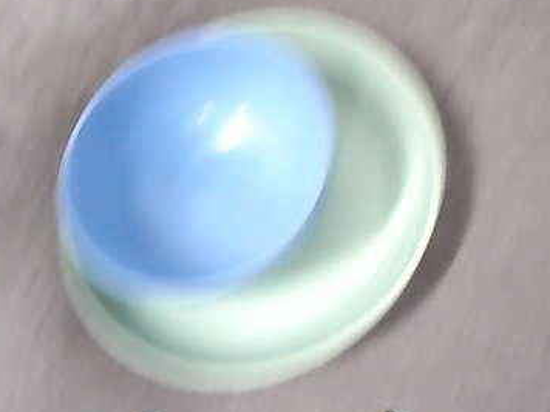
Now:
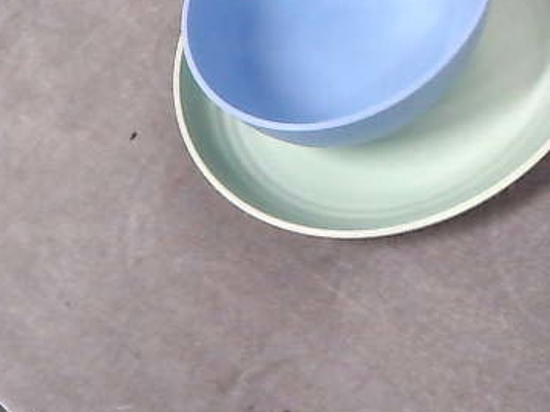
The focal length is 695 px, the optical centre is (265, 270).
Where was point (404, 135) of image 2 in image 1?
[281, 271]
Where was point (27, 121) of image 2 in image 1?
out of view
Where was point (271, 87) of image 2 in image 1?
[156, 234]
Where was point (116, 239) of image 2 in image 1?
[23, 391]
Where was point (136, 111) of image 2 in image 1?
[33, 261]
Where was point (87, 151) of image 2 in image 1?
out of view
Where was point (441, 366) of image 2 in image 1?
out of view
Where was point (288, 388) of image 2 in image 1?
out of view
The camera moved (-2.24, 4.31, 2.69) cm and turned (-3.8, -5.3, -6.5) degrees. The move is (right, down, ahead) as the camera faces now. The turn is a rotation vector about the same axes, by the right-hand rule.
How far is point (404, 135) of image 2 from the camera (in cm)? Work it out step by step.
Same point in image 1: (281, 271)
Lens distortion: small
With the camera's turn undone = (281, 271) rotated by (3.8, 5.3, 6.5) degrees = (348, 230)
Shift in y = 230 - 135 = 95 px
Pixels from centre = 230 - 270 = -40 px
Depth = (focal length * move down - pixels from centre * move ahead) / shift = (695 * 4.31 - (-40) * 2.69) / 95 = (2995.45 - (-107.6)) / 95 = 3103.05 / 95 = 32.7 cm
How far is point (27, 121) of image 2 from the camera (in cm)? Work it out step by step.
Same point in image 1: out of view, so can't triangulate
Depth by eye ≈ 41.9 cm
